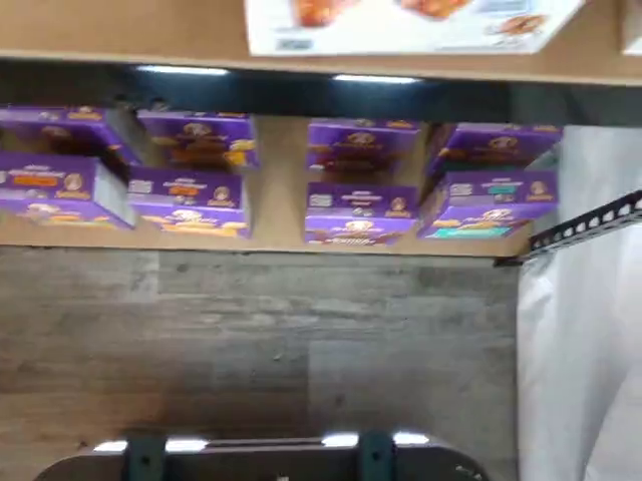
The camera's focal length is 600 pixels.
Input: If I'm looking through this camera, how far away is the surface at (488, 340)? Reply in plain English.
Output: 101.5 cm from the camera.
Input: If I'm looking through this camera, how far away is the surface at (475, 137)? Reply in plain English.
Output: 80.1 cm from the camera.
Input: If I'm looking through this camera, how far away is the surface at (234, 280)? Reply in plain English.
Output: 100.6 cm from the camera.
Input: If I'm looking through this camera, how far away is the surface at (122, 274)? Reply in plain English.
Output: 99.8 cm from the camera.
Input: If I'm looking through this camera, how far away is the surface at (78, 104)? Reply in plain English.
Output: 35.2 cm from the camera.
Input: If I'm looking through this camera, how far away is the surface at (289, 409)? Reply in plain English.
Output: 98.0 cm from the camera.
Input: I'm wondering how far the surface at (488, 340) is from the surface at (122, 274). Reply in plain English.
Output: roughly 61.6 cm
